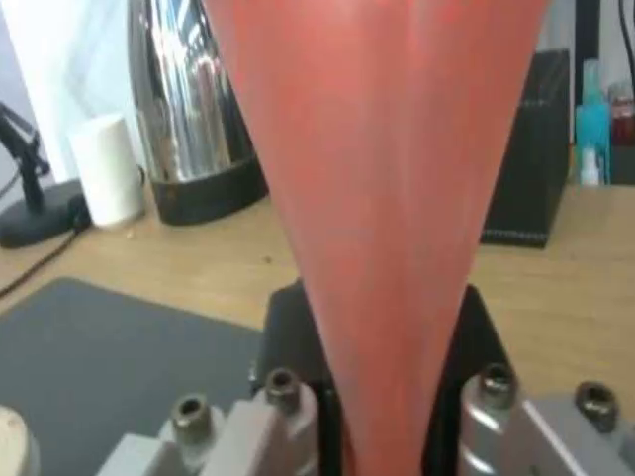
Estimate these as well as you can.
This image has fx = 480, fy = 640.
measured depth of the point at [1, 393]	38.6cm
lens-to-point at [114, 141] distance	59.1cm
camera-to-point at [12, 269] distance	60.4cm
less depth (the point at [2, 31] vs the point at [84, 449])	The point at [84, 449]
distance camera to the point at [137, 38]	52.8cm
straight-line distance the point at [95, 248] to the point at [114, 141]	10.1cm
